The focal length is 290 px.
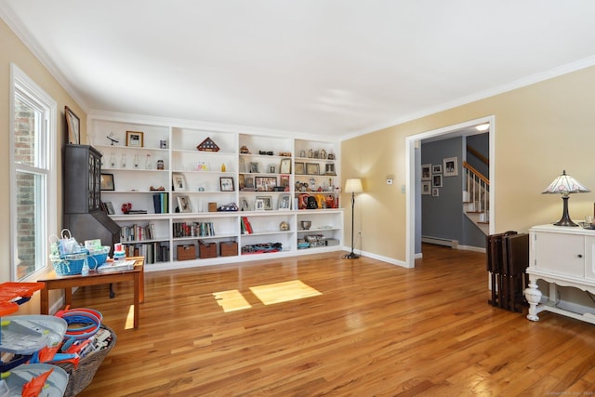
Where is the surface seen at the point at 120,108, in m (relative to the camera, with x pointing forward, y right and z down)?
(4.25, -2.56, -1.30)

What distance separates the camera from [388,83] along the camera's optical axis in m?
3.31

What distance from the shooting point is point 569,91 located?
2904mm

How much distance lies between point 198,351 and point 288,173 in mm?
3979

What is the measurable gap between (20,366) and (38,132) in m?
2.42

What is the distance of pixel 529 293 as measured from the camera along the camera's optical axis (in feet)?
8.94

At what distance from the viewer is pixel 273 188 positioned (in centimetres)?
569

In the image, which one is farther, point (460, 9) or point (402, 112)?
point (402, 112)

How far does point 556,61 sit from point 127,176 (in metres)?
5.65

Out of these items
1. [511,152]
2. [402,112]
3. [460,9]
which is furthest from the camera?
[402,112]

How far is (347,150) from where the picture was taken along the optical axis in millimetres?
6078

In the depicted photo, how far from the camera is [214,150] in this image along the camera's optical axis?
16.9ft

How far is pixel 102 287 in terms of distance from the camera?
3.75 meters

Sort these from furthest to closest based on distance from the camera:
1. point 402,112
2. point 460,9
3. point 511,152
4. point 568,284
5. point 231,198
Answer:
point 231,198
point 402,112
point 511,152
point 568,284
point 460,9

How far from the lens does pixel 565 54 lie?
2682 millimetres

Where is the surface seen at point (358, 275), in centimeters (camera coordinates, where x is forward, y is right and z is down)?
(425, 88, 111)

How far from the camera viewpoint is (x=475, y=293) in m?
3.47

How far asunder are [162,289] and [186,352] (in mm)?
1717

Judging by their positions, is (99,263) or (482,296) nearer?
(99,263)

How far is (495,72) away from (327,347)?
10.3 feet

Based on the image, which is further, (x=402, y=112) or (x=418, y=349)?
(x=402, y=112)

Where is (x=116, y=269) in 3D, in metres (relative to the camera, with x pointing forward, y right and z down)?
(2.60, -1.59, 0.62)

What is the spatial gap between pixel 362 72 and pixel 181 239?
146 inches
